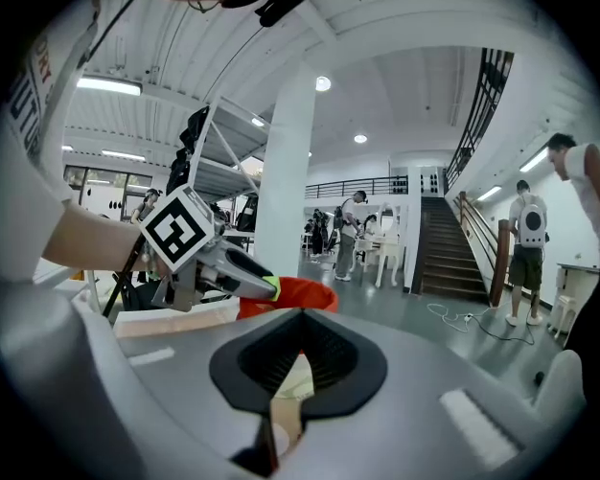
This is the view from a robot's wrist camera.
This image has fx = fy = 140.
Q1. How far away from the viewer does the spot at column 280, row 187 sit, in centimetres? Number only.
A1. 89

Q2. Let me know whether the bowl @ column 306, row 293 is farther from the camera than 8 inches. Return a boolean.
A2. True

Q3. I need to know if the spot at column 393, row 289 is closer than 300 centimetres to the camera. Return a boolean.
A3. True

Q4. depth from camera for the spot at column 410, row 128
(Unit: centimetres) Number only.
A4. 394

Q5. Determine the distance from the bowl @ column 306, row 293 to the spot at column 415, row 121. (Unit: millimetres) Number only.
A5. 6940

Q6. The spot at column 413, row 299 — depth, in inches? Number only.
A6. 65

